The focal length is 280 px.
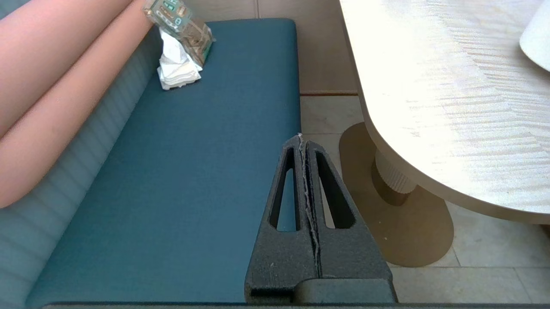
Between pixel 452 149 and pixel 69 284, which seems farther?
pixel 69 284

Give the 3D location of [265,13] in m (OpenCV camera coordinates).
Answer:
(-0.048, -0.667, 1.283)

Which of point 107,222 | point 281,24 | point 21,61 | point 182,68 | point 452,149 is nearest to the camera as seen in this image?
point 452,149

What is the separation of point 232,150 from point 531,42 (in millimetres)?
583

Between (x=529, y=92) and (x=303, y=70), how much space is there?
3.963ft

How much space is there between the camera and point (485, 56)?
45.7 cm

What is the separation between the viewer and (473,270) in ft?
3.195

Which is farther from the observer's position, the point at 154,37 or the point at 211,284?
the point at 154,37

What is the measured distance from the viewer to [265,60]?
97.5cm

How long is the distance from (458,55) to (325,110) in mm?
1108

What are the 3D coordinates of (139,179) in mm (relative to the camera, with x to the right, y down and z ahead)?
(-316, 47, 647)

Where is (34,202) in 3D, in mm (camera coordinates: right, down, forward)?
(-429, 78, 495)

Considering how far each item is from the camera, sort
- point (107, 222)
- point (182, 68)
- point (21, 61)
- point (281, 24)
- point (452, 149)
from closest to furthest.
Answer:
point (452, 149) < point (21, 61) < point (107, 222) < point (182, 68) < point (281, 24)

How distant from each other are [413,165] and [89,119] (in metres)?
0.676

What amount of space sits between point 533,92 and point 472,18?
24.2 centimetres

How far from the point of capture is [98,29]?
2.116 ft

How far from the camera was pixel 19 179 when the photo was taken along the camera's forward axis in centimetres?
45.0

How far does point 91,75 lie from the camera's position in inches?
24.07

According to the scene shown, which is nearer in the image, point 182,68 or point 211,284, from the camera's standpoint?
point 211,284

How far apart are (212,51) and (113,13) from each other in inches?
15.04

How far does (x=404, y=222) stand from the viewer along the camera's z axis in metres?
1.064

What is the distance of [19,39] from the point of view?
18.65 inches

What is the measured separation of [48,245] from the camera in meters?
0.523
